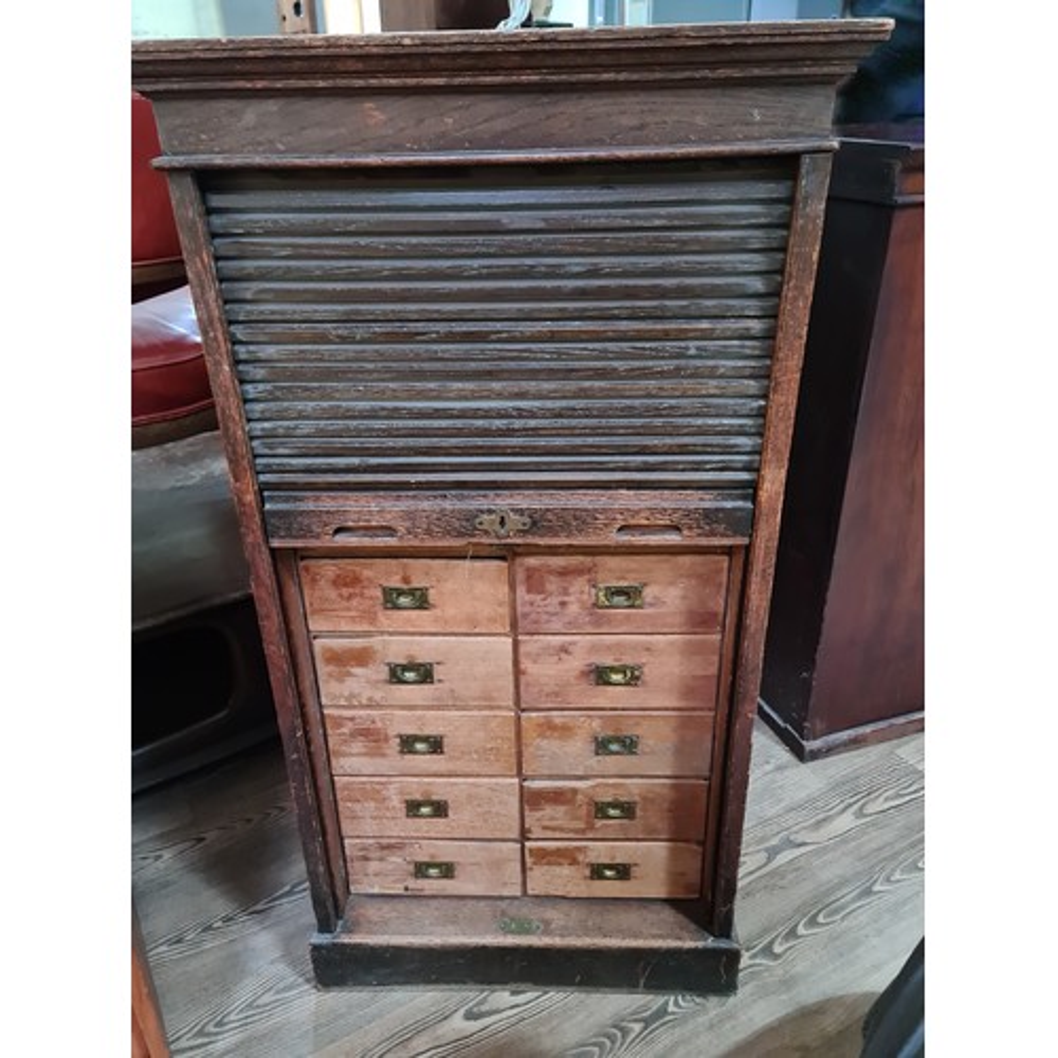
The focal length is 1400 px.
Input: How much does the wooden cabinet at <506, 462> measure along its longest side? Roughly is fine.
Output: 4 feet.
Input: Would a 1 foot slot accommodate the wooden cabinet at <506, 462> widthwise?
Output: No.
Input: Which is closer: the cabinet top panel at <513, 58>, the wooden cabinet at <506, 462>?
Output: The cabinet top panel.
